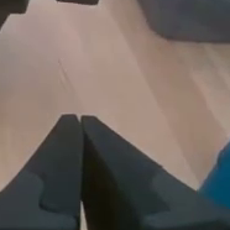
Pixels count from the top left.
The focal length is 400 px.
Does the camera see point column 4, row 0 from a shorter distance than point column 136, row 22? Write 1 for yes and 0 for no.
1
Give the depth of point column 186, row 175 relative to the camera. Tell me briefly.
Around 32.3 centimeters.
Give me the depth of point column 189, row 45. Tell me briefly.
Estimated at 42.1 centimeters.
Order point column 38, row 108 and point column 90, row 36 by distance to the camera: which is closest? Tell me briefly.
Point column 38, row 108 is closest.
